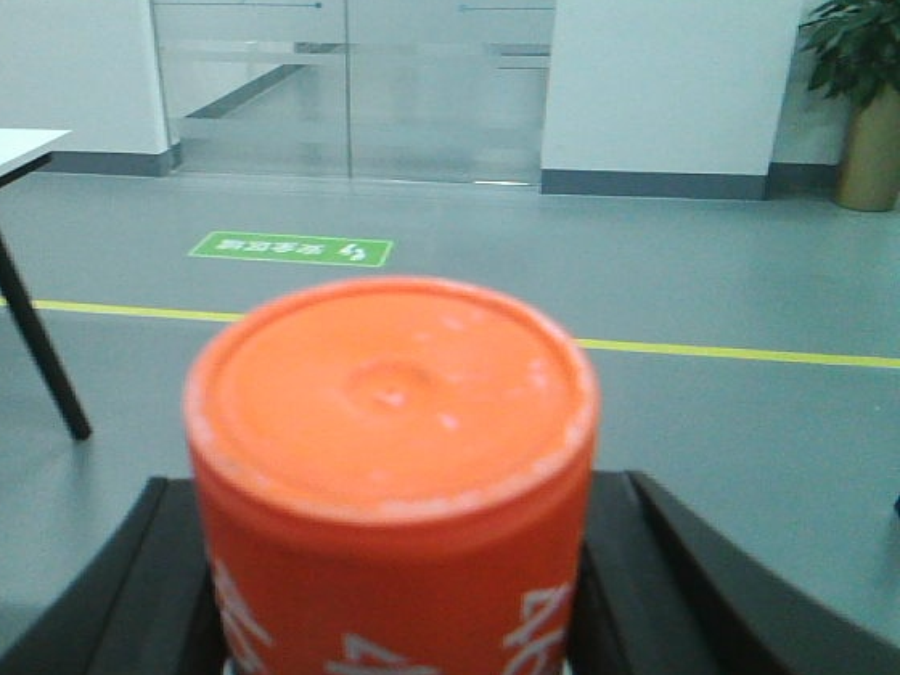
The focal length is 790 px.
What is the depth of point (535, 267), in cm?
277.5
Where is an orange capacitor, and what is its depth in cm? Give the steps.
Position in the image: (389, 484)
Edge pixels: (198, 500), (587, 500)
Size in pixels = 587 - 198 = 389 px
Actual size ≈ 4.0 cm
Distance from the camera = focal length * actual size / size in pixels = 790 * 4.0 / 389 = 8.1 cm
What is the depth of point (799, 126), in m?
3.393
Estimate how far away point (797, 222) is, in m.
3.156
